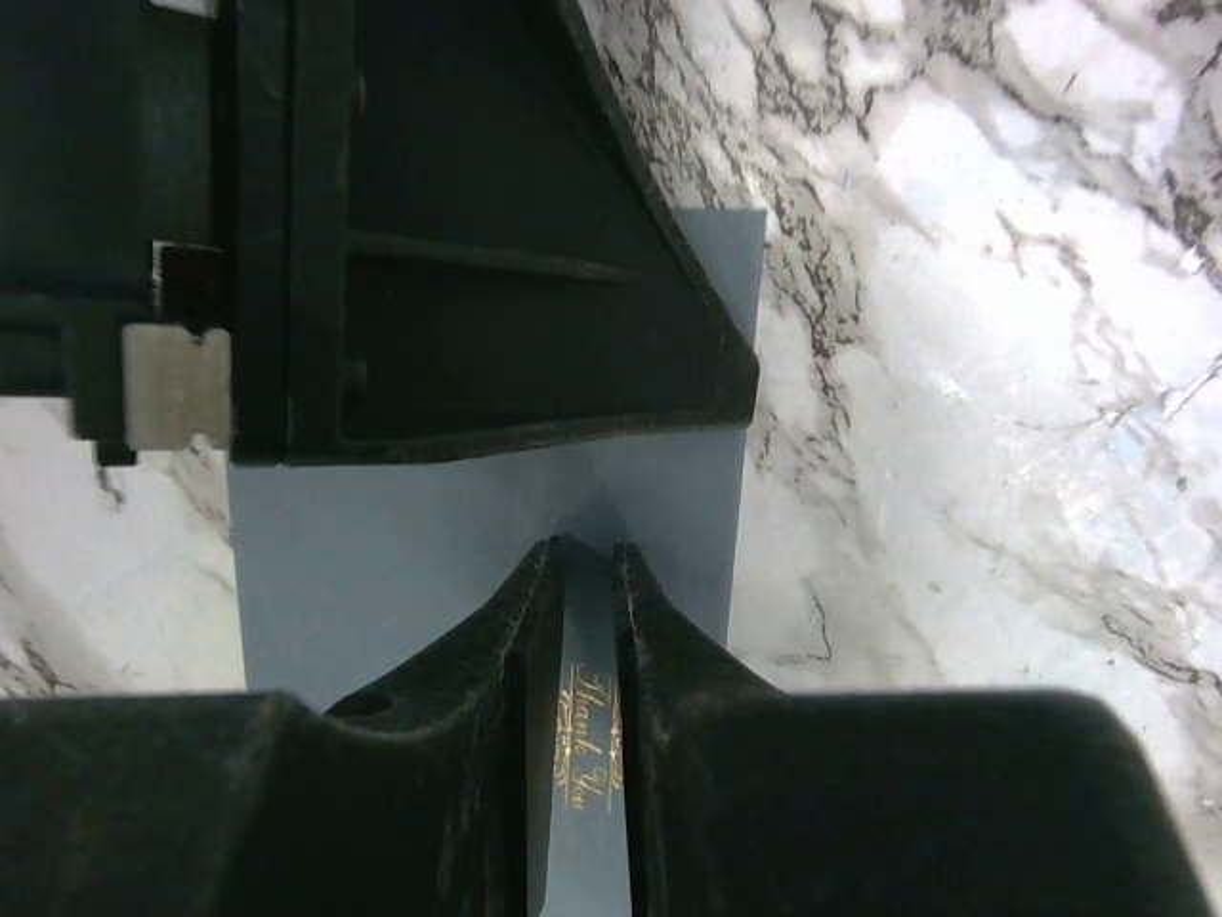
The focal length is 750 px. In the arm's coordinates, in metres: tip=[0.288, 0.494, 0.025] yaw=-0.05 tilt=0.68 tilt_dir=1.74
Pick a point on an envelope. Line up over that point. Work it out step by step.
Envelope: at (419, 554)
Going straight down, the gripper lands at: (592, 554)
Error right in the image: about -0.038 m
Error up in the image: about -0.001 m
Image right, in the arm's axes = (cos(yaw), sin(yaw)) = (cos(-0.05), sin(-0.05)) = (0.999, -0.050)
Image up, in the arm's axes = (-sin(yaw), cos(yaw)) = (0.050, 0.999)
Move = error right * image right + error up * image up = -0.038 * (0.999, -0.050) + (-0.001) * (0.050, 0.999) = (-0.038, 0.001) m
Target = tip + move = (0.288, 0.494) + (-0.038, 0.001) = (0.250, 0.495) m
Distance to move = sqrt((-0.038)^2 + 0.001^2) = 0.038 m
Lined up to begin with (within 0.02 m)? 0.038 >= 0.02, so no
